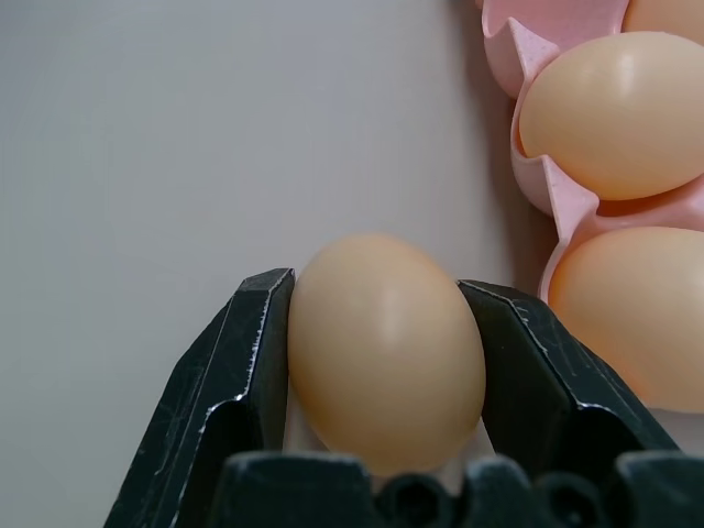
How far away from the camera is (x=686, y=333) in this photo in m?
0.081

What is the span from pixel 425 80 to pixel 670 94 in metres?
0.081

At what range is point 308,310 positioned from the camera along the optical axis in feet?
0.275

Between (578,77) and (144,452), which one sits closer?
(144,452)

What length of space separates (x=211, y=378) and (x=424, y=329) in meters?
0.036

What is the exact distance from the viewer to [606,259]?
9.3 centimetres

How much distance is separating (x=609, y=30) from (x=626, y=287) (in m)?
0.094

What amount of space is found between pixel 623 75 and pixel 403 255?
0.066 meters

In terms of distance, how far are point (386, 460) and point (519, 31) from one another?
0.380ft

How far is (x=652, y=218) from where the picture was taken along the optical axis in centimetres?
10.6

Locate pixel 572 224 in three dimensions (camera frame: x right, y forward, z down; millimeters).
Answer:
(51, 97, -9)

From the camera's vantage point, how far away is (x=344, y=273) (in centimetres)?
8.5

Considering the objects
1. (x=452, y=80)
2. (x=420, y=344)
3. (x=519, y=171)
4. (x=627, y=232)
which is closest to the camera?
(x=420, y=344)

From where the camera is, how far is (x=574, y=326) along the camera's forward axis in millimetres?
91

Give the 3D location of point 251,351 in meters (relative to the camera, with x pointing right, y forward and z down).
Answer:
(-0.014, 0.065, 0.013)

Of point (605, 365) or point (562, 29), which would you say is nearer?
point (605, 365)

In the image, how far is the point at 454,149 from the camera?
144 millimetres

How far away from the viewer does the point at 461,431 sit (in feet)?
0.256

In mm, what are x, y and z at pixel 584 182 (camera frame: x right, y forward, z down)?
(56, 102, -19)

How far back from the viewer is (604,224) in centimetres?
10.6

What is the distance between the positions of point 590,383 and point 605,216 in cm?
6.2

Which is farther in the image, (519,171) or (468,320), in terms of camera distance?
(519,171)

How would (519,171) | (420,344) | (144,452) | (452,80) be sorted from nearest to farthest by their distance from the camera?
1. (144,452)
2. (420,344)
3. (519,171)
4. (452,80)
